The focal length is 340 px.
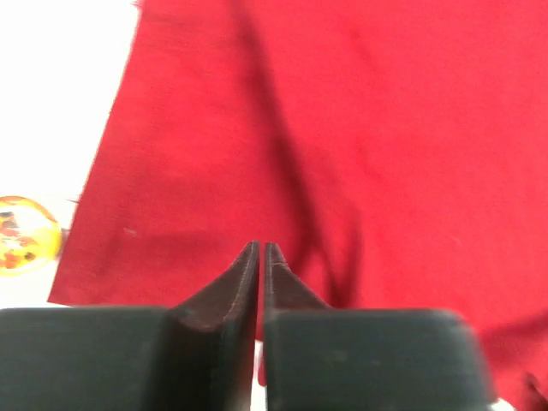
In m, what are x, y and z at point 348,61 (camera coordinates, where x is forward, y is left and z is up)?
(0.200, -0.044, 0.089)

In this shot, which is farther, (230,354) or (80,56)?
(80,56)

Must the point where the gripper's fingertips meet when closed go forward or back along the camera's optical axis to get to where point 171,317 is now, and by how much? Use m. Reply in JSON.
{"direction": "back", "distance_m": 0.111}

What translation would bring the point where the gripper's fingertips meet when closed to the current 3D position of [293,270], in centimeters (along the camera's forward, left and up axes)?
(6.6, -1.7, -2.0)

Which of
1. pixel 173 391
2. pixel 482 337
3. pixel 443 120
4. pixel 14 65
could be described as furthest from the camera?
pixel 482 337

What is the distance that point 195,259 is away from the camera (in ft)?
0.659

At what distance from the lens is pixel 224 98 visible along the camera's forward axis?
0.621 feet

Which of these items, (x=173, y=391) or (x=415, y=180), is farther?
(x=415, y=180)

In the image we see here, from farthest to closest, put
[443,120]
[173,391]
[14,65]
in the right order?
[443,120]
[14,65]
[173,391]

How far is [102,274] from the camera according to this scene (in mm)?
192

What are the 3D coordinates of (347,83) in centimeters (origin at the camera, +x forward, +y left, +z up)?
(20.2, -4.3, 7.6)

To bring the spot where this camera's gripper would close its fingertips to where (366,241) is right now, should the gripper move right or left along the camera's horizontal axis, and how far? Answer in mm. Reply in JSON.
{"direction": "right", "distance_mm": 66}

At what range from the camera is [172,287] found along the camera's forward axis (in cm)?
20.1

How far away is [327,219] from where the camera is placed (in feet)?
0.706

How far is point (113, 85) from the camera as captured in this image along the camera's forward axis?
0.584 ft

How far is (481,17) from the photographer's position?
8.34 inches

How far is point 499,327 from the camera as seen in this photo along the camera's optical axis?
10.23 inches

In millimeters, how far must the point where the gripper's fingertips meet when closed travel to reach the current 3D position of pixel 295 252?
68

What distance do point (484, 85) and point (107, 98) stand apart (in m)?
0.234

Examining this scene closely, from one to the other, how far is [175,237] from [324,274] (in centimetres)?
9.6

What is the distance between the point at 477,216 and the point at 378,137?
97 millimetres

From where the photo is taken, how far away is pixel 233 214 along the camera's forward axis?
0.663 ft

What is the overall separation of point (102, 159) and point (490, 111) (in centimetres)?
24.7

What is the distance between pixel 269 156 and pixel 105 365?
17.6 centimetres

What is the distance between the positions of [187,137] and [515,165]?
0.226 meters

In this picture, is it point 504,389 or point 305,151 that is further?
point 504,389

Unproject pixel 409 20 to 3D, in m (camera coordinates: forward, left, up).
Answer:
(0.202, -0.081, 0.116)
